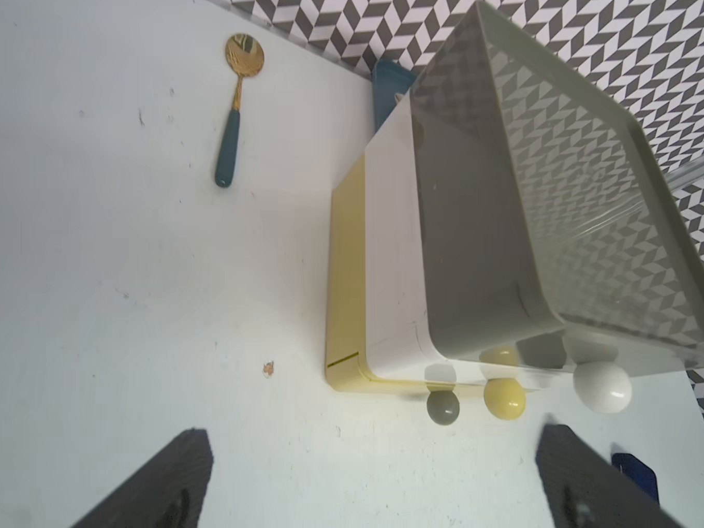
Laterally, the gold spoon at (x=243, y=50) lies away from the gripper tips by 13.1 centimeters left.
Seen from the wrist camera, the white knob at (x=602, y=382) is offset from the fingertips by 14.6 centimeters right.
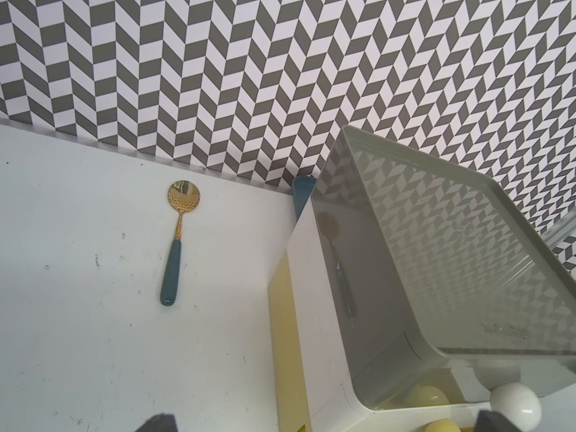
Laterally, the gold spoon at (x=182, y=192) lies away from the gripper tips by 17.6 centimeters left.
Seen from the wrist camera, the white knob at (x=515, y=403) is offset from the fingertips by 13.0 centimeters right.
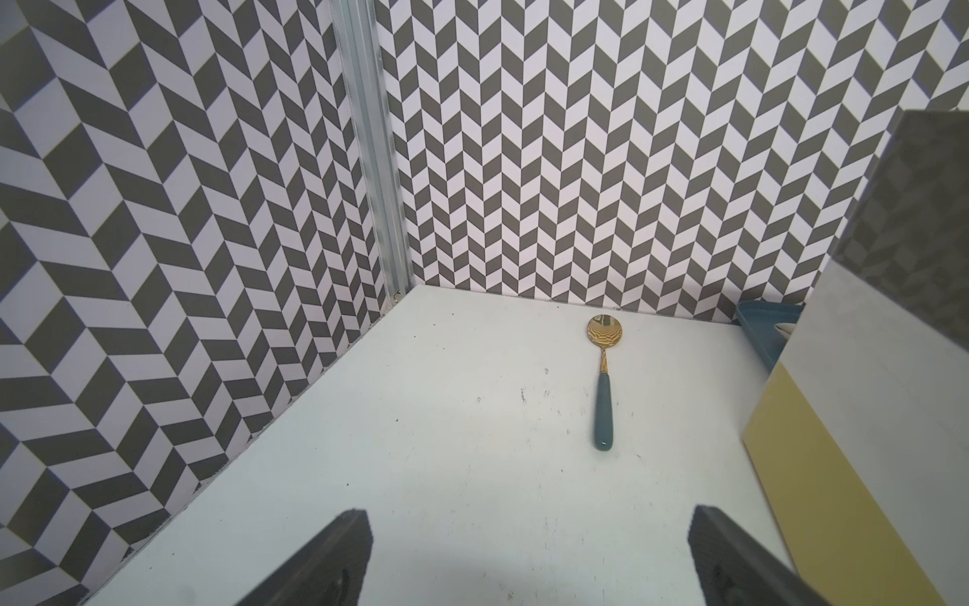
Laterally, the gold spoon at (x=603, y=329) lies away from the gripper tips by 10.3 centimeters right.
